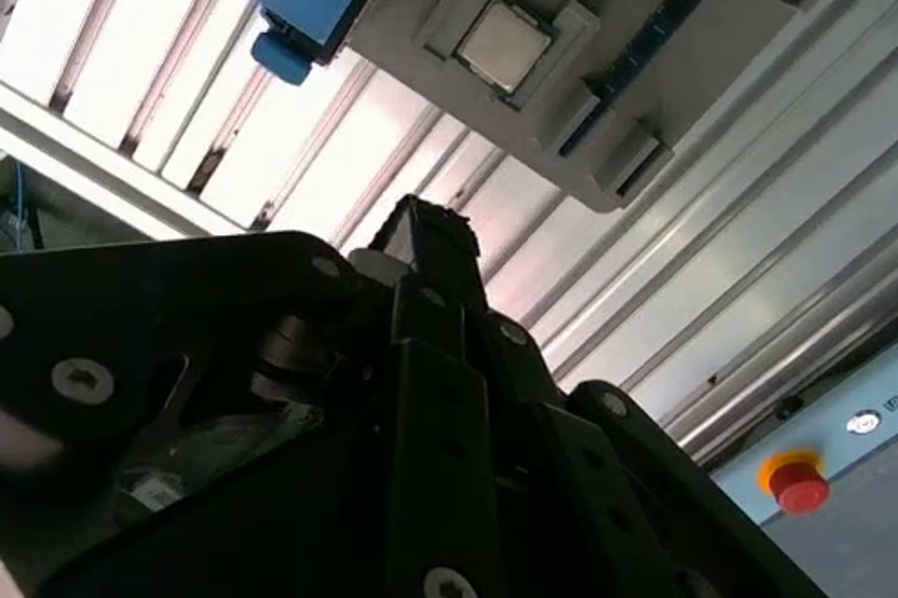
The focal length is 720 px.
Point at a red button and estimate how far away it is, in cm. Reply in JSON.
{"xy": [800, 488], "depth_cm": 40.2}
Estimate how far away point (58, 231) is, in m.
1.358
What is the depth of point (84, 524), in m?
0.070
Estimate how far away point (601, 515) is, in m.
0.083
